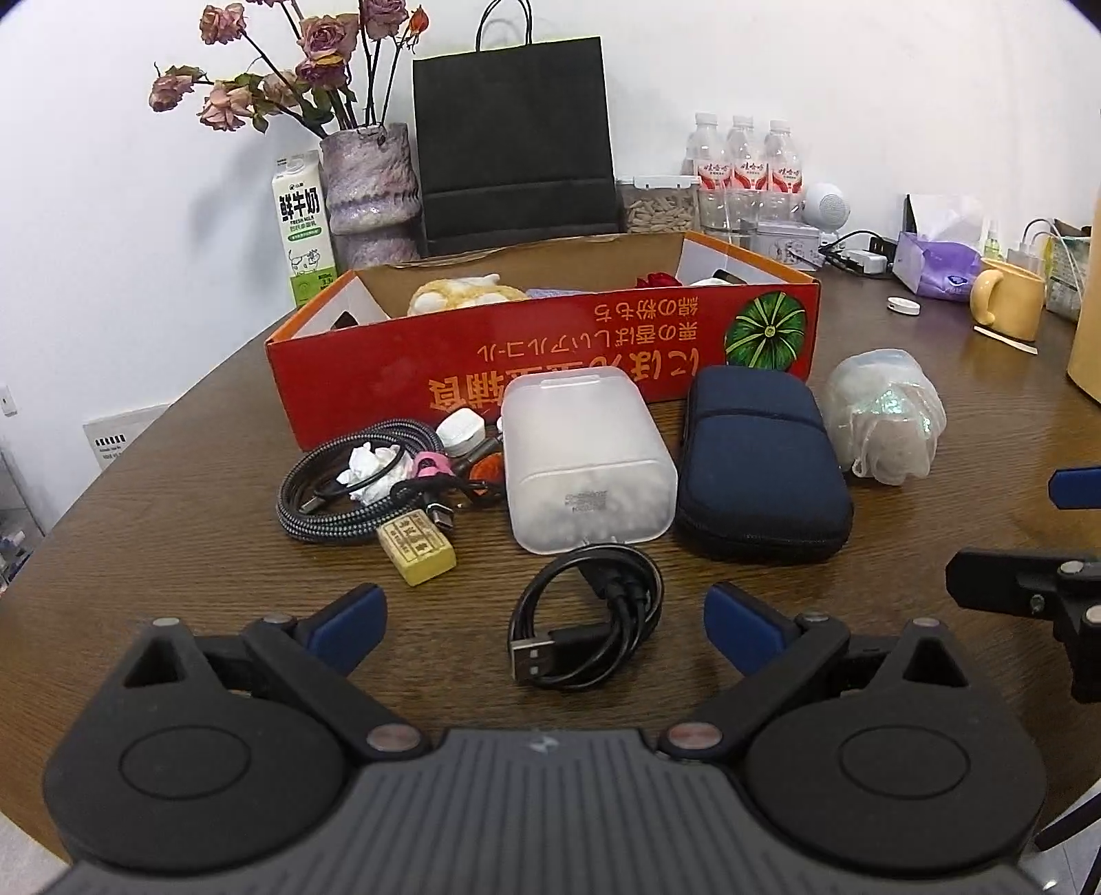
What would the coordinates of the yellow eraser be in the camera's reference frame (x right, y up, z backward), in mm? (-50, -34, -193)
If the camera's axes are x right, y up, z backward, what are the coordinates of the navy zip pouch relative to the camera, in mm? (85, -1, -196)
